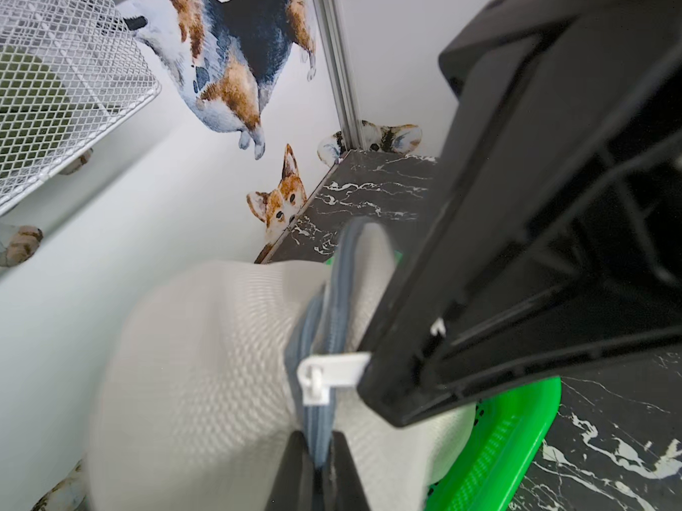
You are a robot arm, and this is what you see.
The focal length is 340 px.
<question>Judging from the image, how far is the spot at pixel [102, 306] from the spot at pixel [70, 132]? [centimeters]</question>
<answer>22.5 cm.</answer>
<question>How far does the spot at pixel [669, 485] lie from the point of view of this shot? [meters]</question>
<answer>0.313 m.</answer>
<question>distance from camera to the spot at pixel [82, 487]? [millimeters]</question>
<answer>411 mm.</answer>
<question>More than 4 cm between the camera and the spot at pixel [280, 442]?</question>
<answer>Yes.</answer>
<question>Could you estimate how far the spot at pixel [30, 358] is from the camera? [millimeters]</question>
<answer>339 mm.</answer>
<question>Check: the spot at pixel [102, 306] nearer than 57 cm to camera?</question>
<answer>Yes.</answer>
